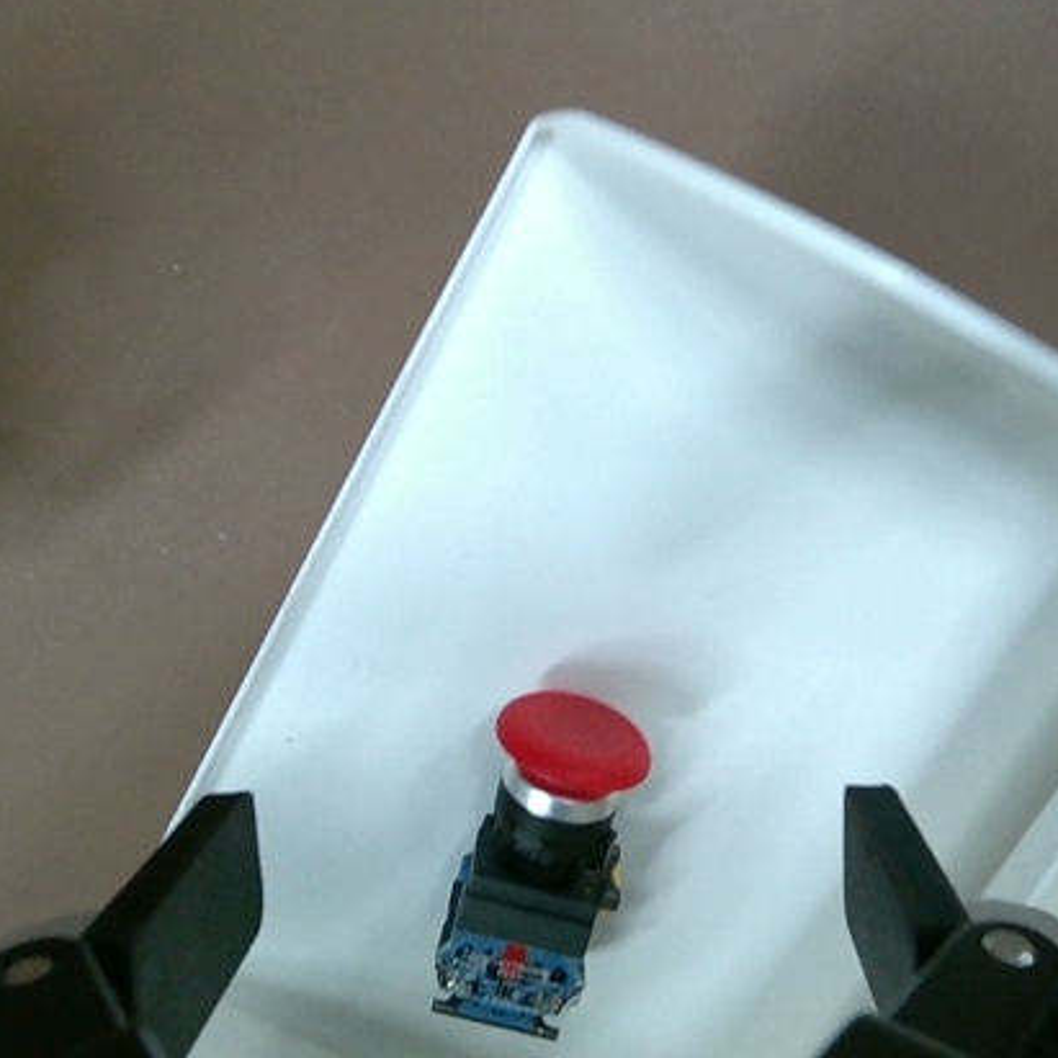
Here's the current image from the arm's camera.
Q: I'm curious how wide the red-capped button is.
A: Best guess: 37 mm.
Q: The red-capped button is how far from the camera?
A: Looks like 248 mm.
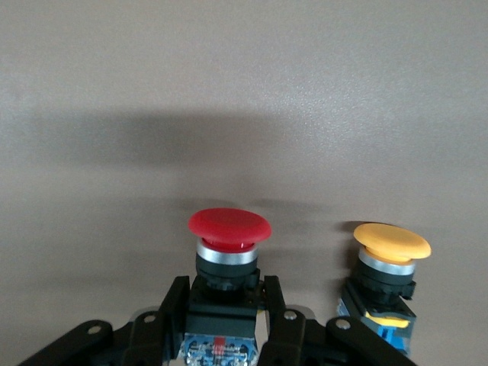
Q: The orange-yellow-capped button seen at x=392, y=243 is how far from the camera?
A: Looks like 153 mm.
